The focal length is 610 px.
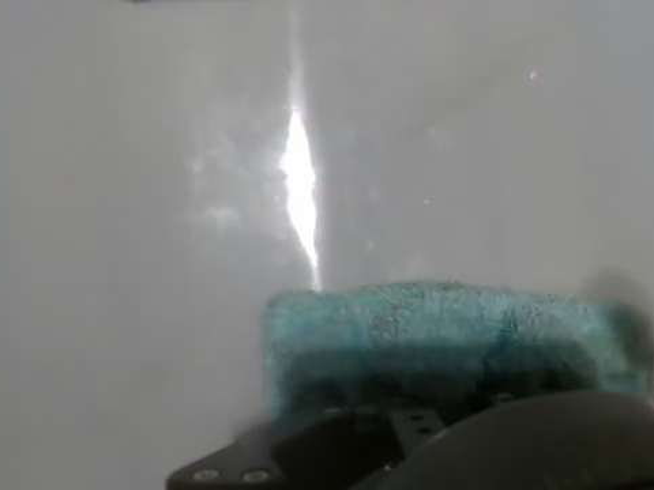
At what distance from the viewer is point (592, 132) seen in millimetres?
235

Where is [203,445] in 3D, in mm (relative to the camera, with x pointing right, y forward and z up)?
(-45, 223, -73)

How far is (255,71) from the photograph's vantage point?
232 millimetres

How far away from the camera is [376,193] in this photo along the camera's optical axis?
0.757 feet

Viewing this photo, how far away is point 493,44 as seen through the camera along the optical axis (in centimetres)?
23.6

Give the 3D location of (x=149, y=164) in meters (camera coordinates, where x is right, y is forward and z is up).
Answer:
(-0.066, 0.228, 0.030)

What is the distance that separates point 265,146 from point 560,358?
0.420 ft

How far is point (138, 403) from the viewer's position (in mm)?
223

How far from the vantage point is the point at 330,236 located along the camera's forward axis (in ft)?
0.752

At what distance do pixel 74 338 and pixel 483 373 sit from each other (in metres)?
0.147

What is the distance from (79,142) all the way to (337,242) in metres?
0.102

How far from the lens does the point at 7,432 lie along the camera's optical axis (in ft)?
0.723

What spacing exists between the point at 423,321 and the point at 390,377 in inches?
0.67

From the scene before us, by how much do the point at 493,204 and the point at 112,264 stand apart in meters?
0.143

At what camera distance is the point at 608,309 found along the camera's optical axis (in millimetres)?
231

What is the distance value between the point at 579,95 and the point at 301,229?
0.117 metres

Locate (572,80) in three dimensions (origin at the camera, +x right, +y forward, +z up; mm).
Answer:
(93, 236, 62)

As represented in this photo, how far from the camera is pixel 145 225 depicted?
22.7 centimetres
